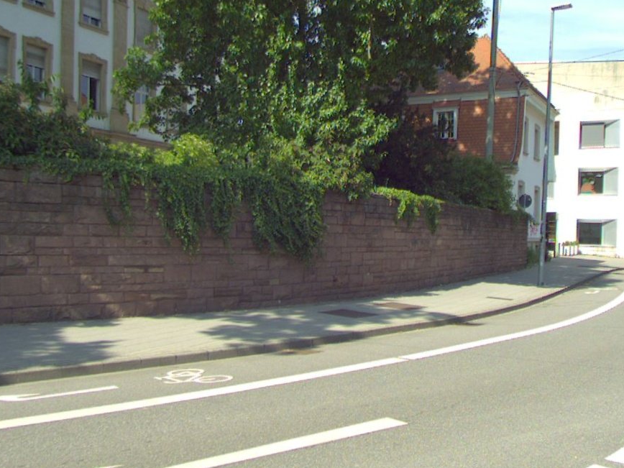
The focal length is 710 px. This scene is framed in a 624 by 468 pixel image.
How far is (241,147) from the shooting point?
19.8 metres

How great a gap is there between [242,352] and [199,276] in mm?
3238

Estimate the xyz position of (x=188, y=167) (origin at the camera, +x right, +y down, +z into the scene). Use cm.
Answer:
(-218, -113, 1252)

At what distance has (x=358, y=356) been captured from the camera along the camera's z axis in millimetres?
9545

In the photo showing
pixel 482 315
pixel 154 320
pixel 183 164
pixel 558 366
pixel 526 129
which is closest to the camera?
pixel 558 366

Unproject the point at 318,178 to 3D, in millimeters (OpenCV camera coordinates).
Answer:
(141, -1110, 14972)

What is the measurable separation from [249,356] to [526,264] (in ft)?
79.5

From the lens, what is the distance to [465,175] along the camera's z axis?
88.1ft

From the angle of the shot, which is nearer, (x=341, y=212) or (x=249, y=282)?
(x=249, y=282)

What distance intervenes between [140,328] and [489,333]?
576 cm

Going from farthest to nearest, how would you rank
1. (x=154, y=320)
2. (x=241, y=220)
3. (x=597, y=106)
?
(x=597, y=106) → (x=241, y=220) → (x=154, y=320)

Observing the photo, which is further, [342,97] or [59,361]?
[342,97]

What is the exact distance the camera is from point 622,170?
169ft

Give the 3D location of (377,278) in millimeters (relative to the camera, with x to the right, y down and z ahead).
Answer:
(1564, 1024, 17188)

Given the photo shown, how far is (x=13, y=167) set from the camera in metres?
10.5

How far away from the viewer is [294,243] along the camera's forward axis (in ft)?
46.6

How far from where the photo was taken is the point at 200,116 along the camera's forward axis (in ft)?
84.0

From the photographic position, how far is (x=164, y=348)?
9.17 metres

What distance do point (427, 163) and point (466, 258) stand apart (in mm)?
3300

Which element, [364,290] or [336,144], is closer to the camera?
[364,290]

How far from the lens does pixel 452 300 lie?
16.8 meters

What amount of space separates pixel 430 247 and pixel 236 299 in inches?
325

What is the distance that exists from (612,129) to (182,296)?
155 ft
